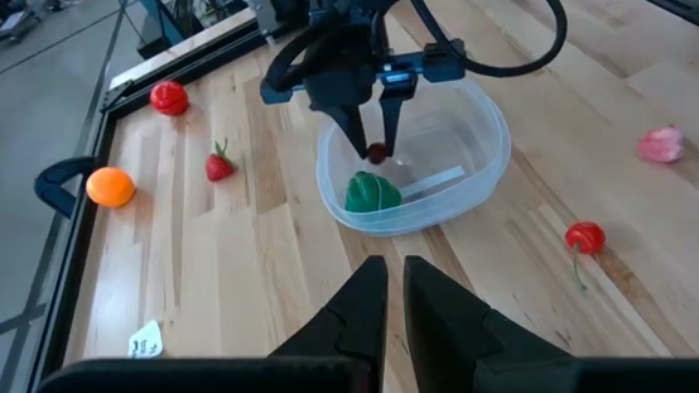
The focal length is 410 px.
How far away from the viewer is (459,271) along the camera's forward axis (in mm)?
322

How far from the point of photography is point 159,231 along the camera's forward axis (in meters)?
0.491

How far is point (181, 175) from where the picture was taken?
1.799ft

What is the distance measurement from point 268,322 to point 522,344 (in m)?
0.327

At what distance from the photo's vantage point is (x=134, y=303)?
432mm

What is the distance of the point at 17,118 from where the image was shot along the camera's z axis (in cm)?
341.5

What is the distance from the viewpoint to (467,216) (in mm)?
350

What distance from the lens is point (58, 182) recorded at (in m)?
0.595

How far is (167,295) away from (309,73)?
0.896ft

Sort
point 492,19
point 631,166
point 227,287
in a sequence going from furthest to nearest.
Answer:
point 492,19 → point 227,287 → point 631,166

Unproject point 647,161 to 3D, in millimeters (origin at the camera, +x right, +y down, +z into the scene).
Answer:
(241, -28, 319)

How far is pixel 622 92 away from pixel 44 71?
15.648 ft

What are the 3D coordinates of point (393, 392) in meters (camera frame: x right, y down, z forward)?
(0.031, 0.139, 0.286)

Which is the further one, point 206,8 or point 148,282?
point 206,8

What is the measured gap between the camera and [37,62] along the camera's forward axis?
4.084 m

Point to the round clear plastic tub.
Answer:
[481,164]

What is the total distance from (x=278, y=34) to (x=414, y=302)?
0.668 meters

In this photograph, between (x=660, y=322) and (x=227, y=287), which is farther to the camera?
(x=227, y=287)
